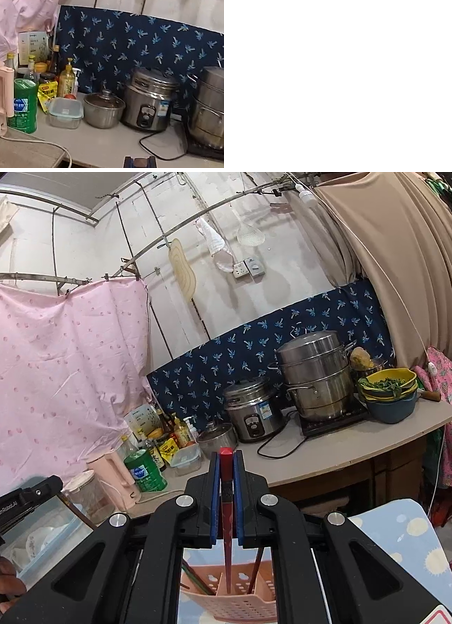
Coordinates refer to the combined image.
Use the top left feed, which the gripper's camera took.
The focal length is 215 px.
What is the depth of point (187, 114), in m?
1.227
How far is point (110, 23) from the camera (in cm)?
109.6
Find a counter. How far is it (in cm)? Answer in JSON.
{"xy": [126, 145], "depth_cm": 83.9}
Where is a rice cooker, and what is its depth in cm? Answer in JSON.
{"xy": [148, 100], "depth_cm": 92.0}
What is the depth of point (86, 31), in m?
1.129
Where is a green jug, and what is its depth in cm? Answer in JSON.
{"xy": [23, 107], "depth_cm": 67.3}
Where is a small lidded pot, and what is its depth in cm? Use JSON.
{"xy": [104, 107], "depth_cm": 88.8}
